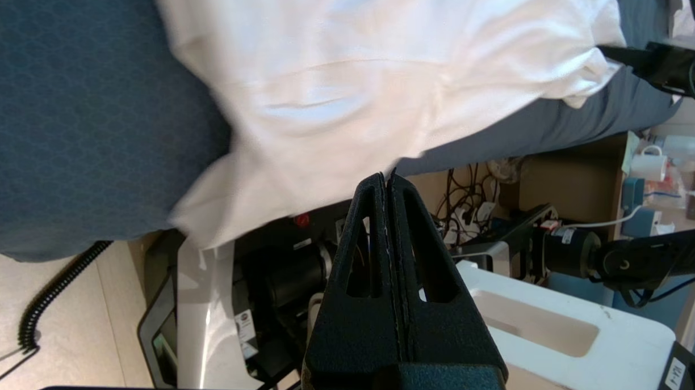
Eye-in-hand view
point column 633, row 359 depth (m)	0.308
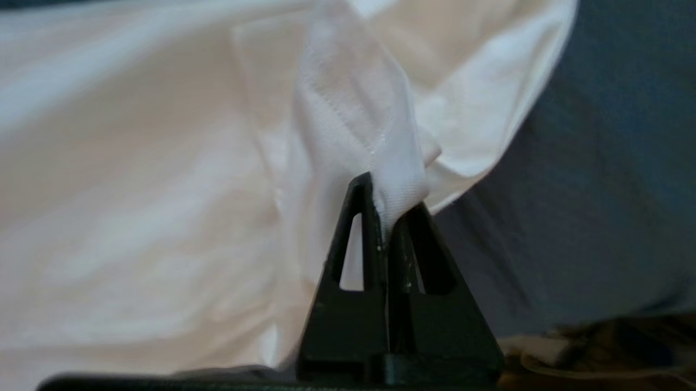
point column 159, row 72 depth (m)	0.171
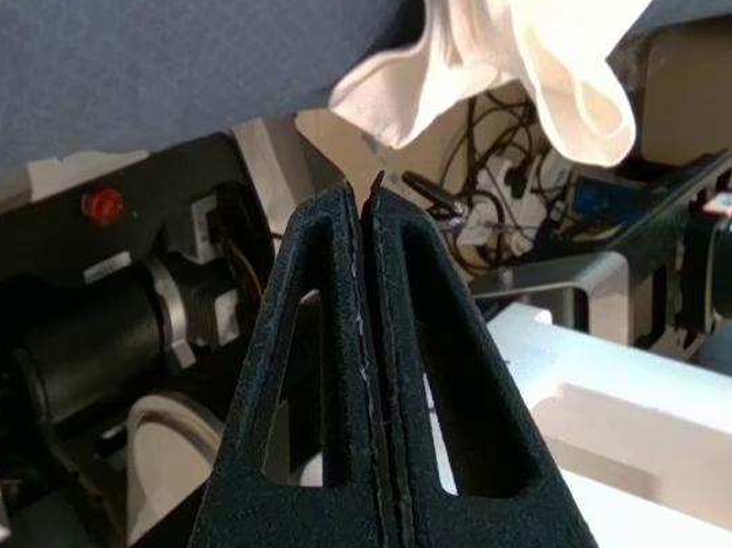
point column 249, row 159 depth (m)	0.719
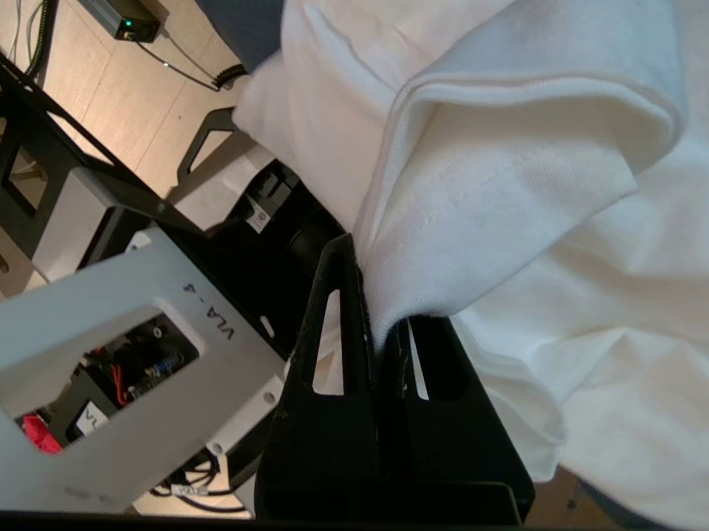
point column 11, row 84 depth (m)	0.462
